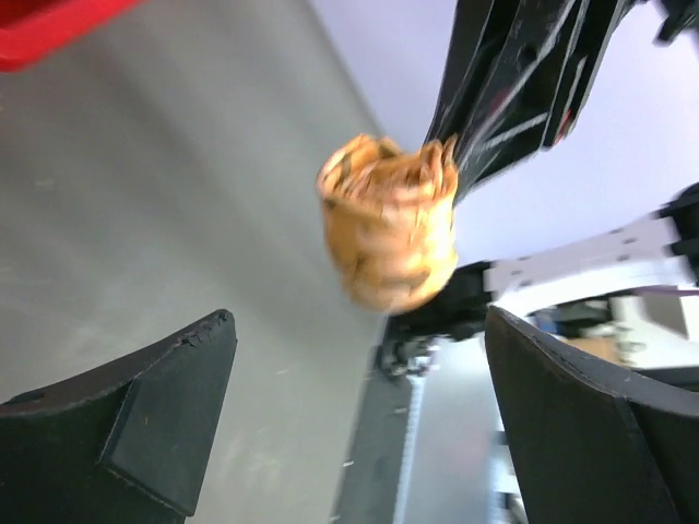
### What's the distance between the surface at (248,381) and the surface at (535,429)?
Close to 0.298 m.

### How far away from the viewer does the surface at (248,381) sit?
Somewhere near 0.364 m.

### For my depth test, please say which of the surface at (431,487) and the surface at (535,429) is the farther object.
The farther one is the surface at (431,487).

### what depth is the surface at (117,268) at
The surface at (117,268) sits about 0.286 m away.

